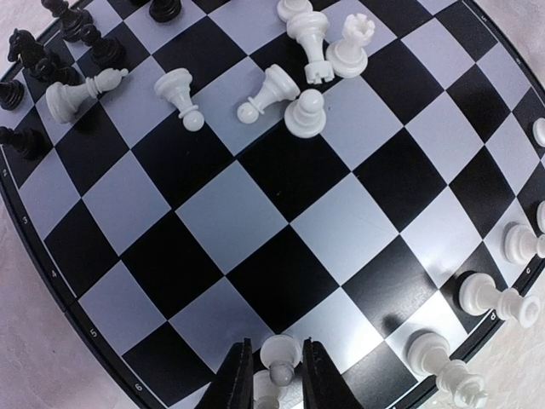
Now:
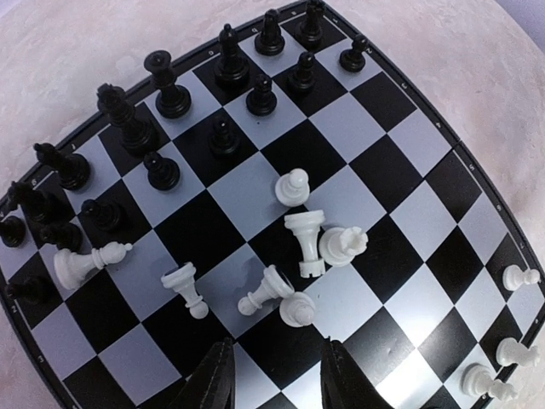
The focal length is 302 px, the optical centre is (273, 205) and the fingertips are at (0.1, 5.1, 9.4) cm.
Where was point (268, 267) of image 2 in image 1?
[271, 67]
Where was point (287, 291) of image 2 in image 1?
[292, 87]
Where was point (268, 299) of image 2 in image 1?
[272, 103]
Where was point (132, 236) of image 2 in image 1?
[129, 66]
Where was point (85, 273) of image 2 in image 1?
[78, 104]
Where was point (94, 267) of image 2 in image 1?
[87, 95]
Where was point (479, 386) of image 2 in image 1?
[525, 246]
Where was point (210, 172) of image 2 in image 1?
[212, 2]
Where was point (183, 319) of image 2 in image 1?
[177, 140]
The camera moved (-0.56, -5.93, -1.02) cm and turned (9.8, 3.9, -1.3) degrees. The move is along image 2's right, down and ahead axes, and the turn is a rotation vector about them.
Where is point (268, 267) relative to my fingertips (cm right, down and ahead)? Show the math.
In image 1: (271, 67)
Lens distortion: small
With the camera's turn undone = (271, 67) rotated by (-9.8, -3.9, 1.3) degrees = (253, 125)
Parallax in y = 125 - 267 = -142 px
Pixels from centre = 125 - 205 = -80 px
Depth = (focal length · move down - pixels from centre · move ahead) / parallax = (302 · (-5.93) - (-80) · (-1.02)) / (-142) = (-1790.86 - 81.6) / (-142) = -1872.46 / (-142) = 13.2 cm
Right of the camera = (x - centre x) · depth / focal length = (268 - 273) · 13.2 / 302 = -0.2 cm
Down from the camera = (y - centre y) · depth / focal length = (267 - 205) · 13.2 / 302 = 2.7 cm
From the fingertips = (right, down, depth) - fingertips = (-0.2, 2.7, 13.2) - (0.1, 5.1, 9.4) = (-0.3, -2.4, 3.8) cm
Would closing now pinch that exact spot? no
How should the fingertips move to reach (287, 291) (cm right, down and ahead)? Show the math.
In image 1: (292, 87)
Lens distortion: small
With the camera's turn undone = (292, 87) rotated by (-9.8, -3.9, 1.3) degrees = (273, 144)
Parallax in y = 144 - 291 = -147 px
Pixels from centre = 144 - 205 = -61 px
Depth = (focal length · move down - pixels from centre · move ahead) / parallax = (302 · (-5.93) - (-61) · (-1.02)) / (-147) = (-1790.86 - 62.22) / (-147) = -1853.08 / (-147) = 12.6 cm
Right of the camera = (x - centre x) · depth / focal length = (287 - 273) · 12.6 / 302 = 0.6 cm
Down from the camera = (y - centre y) · depth / focal length = (291 - 205) · 12.6 / 302 = 3.6 cm
From the fingertips = (right, down, depth) - fingertips = (0.6, 3.6, 12.6) - (0.1, 5.1, 9.4) = (0.5, -1.5, 3.2) cm
Would closing now pinch that exact spot? no
